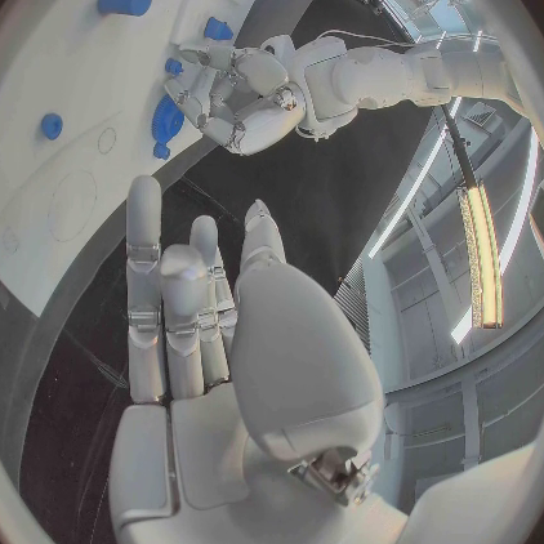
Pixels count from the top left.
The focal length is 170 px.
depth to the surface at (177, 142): 25 centimeters.
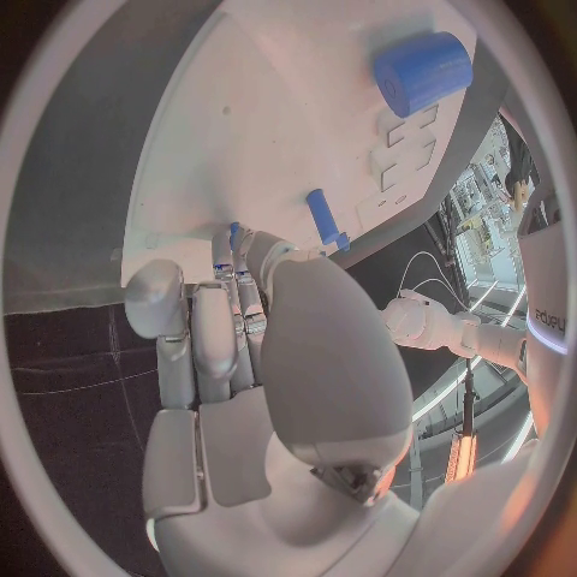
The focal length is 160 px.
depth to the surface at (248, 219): 15 centimeters.
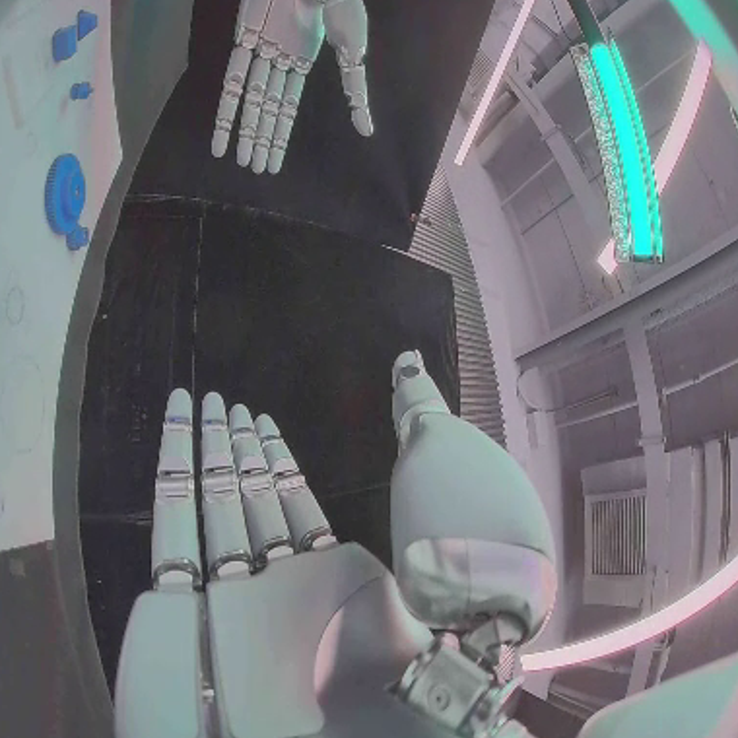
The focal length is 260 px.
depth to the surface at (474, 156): 263 centimeters.
